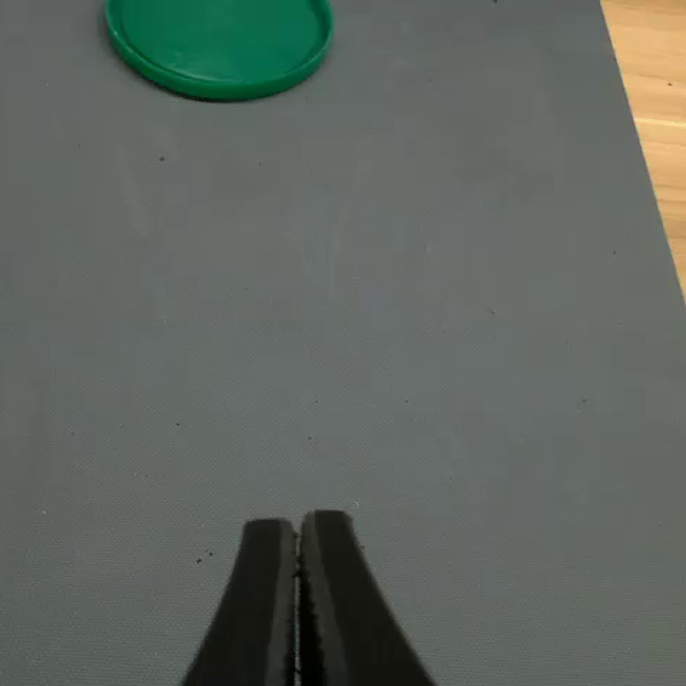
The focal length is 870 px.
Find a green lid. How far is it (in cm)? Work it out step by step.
Pixel: (221, 40)
Opposite edges: (115, 50), (328, 50)
Size in pixels = 328 - 115 = 213 px
Actual size ≈ 7.9 cm
Distance = focal length · actual size / size in pixels = 870 · 7.9 / 213 = 32.3 cm
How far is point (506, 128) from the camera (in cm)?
32.9
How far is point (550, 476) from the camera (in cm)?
24.7
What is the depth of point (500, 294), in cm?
28.3
